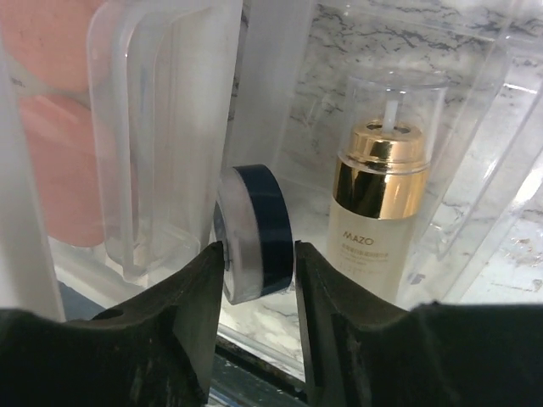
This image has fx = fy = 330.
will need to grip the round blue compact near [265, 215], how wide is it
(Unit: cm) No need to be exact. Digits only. 3
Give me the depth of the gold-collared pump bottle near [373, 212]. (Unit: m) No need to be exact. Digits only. 0.13
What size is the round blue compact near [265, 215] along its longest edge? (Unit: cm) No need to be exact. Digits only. 6
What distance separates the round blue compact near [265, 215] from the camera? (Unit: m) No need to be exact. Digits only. 0.13
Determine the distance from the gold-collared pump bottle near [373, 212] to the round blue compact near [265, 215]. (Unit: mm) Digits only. 43
